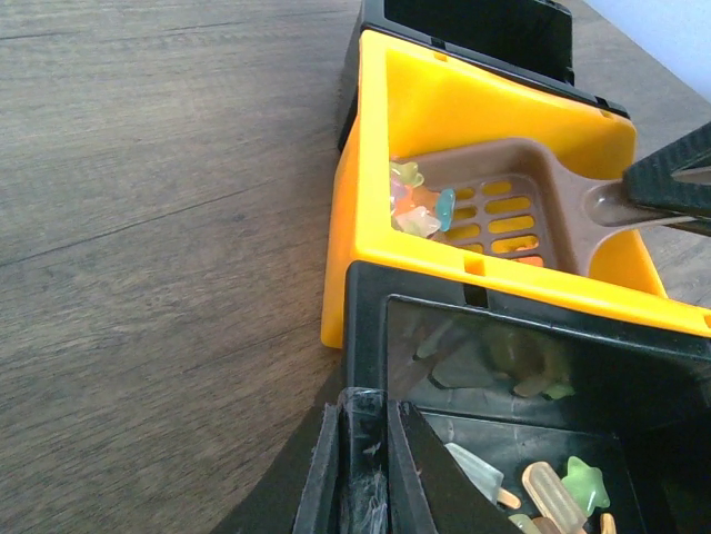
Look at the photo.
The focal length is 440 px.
i need the depth for pixel [653, 323]
=> 13.2 cm or so.
How far does the camera sit from pixel [482, 458]?
=> It's about 17.0 cm away.
Judging by depth only, is pixel [288, 414] nearer to the viewer than pixel [24, 56]? (Y/N)
=> Y
what's the real distance pixel [482, 458] to pixel [342, 364]
=> Just about 10.6 cm.
Estimate depth: pixel [342, 364].
=> The camera is 9.5 cm from pixel [342, 364].
How much distance separates the camera from pixel [553, 23]?
=> Depth: 27.3 cm.
